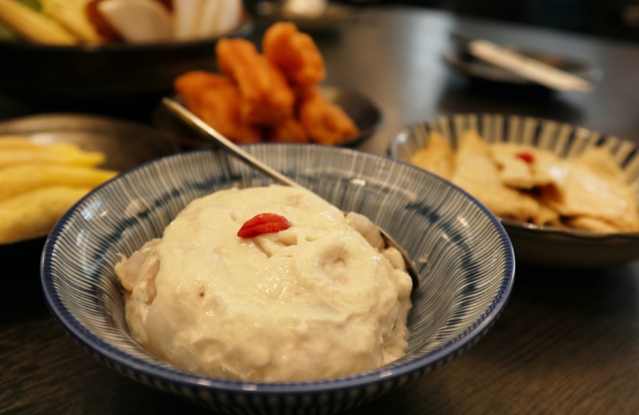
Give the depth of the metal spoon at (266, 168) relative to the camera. Roughly 273 mm from the viewpoint.
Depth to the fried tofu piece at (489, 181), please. Roughly 304 mm.
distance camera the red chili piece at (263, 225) Maybe 232 mm.
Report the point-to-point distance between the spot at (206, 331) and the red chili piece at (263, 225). About 42 mm apart.
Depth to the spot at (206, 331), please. The spot at (206, 331) sits about 203 mm away.
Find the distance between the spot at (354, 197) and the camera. 275 mm from the camera.
